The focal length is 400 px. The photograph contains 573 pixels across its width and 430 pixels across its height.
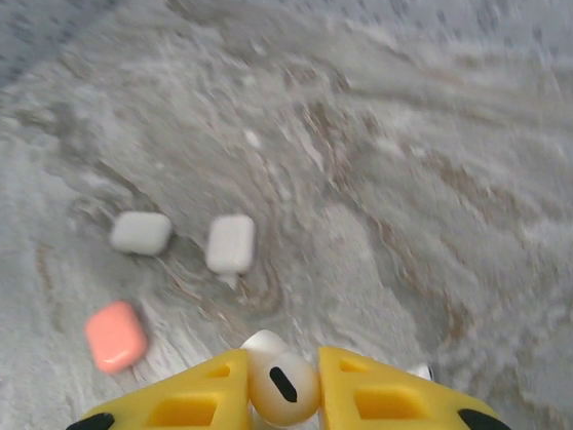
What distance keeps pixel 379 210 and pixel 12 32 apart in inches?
26.90

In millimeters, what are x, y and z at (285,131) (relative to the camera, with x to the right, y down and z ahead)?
(-1, -98, 472)

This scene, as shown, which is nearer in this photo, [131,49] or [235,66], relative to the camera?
[235,66]

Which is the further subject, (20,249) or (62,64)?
(62,64)

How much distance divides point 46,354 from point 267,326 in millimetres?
205

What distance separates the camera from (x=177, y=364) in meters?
0.335

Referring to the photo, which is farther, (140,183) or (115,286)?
(140,183)

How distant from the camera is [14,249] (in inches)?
17.05

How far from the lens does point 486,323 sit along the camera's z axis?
0.317m

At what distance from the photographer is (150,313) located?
36.5 centimetres

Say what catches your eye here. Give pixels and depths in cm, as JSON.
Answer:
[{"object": "glossy white earbud", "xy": [281, 381], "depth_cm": 8.3}]

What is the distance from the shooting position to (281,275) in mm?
368

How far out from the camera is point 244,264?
362 millimetres

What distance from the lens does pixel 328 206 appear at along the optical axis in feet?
1.322

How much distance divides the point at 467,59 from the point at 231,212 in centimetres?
35.1

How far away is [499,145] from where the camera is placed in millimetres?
414

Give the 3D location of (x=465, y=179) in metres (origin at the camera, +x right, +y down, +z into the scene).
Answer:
(0.177, -0.036, 0.397)

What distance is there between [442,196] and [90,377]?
0.360 metres
